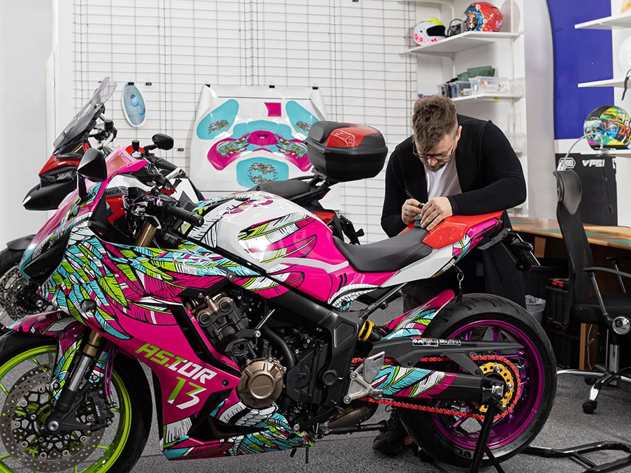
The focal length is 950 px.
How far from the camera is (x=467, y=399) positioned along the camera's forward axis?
2666 mm

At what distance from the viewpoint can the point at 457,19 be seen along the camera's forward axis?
5852 millimetres

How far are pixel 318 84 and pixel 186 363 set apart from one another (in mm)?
4030

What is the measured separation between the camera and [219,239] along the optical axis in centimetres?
231

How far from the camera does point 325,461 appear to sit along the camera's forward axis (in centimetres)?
297

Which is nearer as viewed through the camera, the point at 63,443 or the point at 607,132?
the point at 63,443

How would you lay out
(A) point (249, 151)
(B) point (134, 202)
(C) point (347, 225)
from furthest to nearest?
(A) point (249, 151), (C) point (347, 225), (B) point (134, 202)

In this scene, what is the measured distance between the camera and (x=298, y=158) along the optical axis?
556 cm

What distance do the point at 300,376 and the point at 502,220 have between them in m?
0.83

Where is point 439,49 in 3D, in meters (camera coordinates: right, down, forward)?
(0.76, -1.18, 6.18)

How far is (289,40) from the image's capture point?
607 centimetres

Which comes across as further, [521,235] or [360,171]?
[521,235]

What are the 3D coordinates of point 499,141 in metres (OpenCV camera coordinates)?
(0.60, -0.32, 3.29)

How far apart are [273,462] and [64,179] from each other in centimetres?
168

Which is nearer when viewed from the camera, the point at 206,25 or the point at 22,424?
the point at 22,424

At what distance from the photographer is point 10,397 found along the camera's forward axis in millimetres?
2274

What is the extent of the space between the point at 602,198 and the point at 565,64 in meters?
0.93

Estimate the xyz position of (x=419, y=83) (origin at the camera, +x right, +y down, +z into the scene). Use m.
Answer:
(0.65, -0.99, 6.34)

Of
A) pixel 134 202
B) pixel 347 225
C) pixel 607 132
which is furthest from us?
pixel 607 132

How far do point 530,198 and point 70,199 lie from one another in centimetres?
303

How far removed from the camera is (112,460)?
2.44 m

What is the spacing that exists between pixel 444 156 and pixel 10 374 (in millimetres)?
1547

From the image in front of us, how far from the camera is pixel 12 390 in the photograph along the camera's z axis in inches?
89.7
